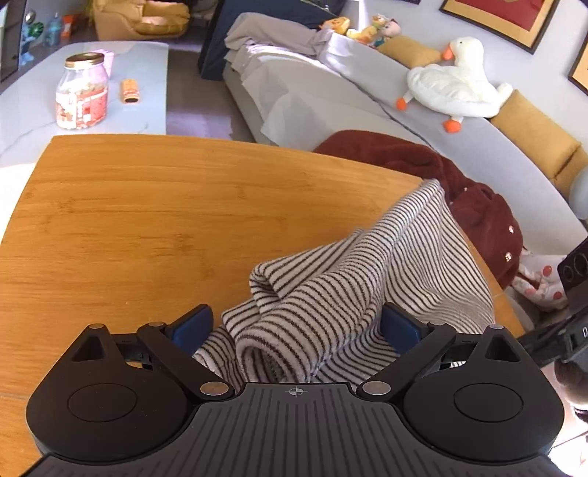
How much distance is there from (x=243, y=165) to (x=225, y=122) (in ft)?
4.446

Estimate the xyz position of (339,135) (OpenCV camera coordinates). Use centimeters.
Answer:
(12.0, -29.4, 70.9)

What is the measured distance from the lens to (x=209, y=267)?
18.4cm

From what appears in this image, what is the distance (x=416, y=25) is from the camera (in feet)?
4.036

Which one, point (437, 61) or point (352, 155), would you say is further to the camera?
point (437, 61)

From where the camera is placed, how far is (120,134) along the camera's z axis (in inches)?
9.43

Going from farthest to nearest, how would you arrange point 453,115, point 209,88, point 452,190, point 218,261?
1. point 209,88
2. point 453,115
3. point 452,190
4. point 218,261

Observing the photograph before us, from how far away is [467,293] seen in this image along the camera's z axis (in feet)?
0.575

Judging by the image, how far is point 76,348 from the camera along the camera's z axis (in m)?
0.061

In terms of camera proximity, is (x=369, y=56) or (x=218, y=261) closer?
(x=218, y=261)

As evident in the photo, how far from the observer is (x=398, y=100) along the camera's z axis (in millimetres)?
1175

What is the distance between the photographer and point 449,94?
3.015ft

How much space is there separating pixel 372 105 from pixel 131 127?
109.7 cm

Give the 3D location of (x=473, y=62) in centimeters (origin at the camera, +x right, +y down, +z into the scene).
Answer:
(88.5, -90.0, 93.0)

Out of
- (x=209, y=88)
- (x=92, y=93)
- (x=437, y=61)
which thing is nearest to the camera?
(x=92, y=93)

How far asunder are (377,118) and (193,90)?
133.2cm

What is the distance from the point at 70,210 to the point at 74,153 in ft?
0.281

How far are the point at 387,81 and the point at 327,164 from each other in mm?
1274

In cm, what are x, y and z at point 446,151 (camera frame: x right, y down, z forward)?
(65.2, -39.3, 101.6)

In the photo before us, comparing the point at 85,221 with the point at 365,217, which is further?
the point at 365,217

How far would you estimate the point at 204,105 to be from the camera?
1.505 m

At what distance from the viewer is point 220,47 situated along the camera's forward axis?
1.675 meters

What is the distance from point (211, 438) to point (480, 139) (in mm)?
1244
